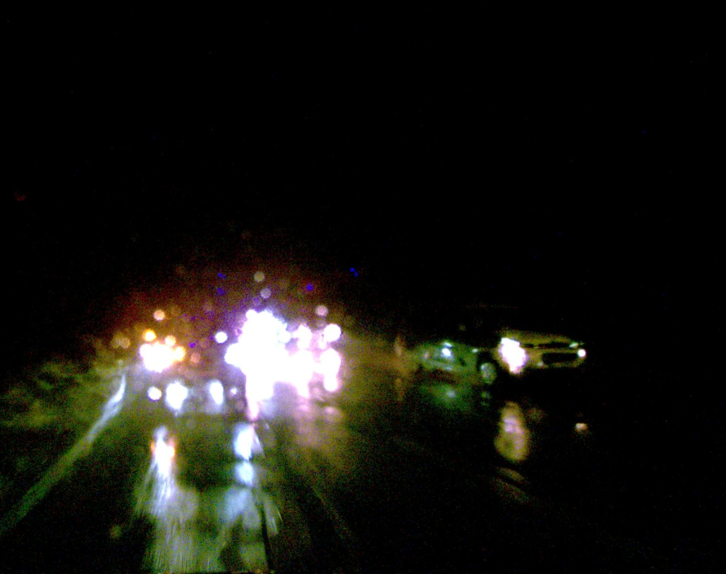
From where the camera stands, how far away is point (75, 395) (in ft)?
26.2

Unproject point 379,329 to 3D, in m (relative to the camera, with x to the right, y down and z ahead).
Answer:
(2.01, 5.39, 63.13)

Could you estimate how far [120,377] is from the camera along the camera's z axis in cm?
1100

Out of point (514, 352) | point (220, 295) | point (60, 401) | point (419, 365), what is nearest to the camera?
point (60, 401)

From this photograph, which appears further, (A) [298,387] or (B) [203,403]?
(A) [298,387]

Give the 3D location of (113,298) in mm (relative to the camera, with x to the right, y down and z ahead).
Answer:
(-18966, 736, 34252)

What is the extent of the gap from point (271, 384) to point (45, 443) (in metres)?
6.36

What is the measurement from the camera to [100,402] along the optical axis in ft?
24.1

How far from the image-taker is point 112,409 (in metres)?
7.46

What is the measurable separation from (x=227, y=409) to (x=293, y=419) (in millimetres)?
1259

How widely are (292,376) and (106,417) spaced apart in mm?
4957

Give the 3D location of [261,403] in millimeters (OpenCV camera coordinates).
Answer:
(-1826, 2138, 8689)

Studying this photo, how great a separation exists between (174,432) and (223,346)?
2.34 meters

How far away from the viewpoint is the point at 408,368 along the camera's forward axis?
44.9 feet

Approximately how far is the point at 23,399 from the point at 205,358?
3.55 metres

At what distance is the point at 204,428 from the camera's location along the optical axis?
7301 mm

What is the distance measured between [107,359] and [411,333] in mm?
10352

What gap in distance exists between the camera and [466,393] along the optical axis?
35.3 ft

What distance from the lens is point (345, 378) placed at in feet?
28.3

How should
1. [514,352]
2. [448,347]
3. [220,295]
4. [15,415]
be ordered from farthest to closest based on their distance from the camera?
[448,347]
[514,352]
[220,295]
[15,415]

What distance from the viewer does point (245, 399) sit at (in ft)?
28.3

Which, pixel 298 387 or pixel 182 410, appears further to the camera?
pixel 298 387

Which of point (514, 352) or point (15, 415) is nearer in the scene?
point (15, 415)
